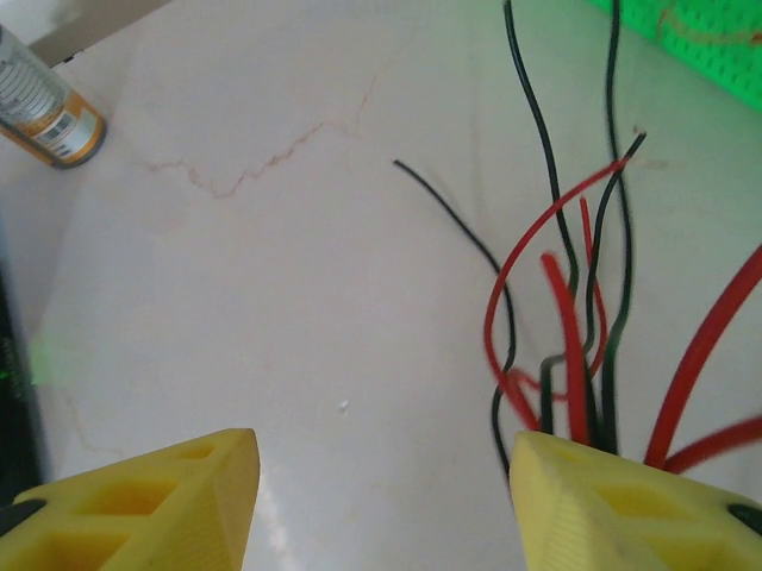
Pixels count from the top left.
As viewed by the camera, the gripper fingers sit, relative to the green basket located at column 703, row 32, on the left.
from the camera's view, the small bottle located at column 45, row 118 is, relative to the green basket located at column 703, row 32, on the left.
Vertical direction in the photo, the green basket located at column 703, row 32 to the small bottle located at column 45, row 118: down.
